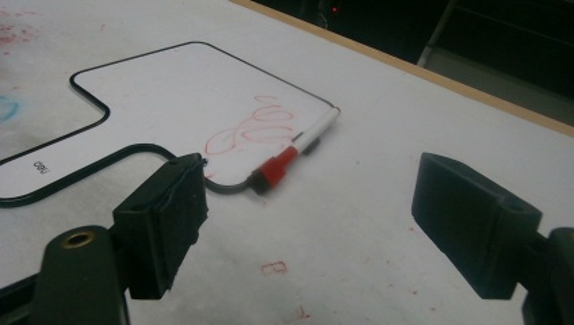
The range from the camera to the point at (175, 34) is 14.8in.
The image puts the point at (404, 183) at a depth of 9.3in.
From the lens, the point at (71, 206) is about 6.8in away.
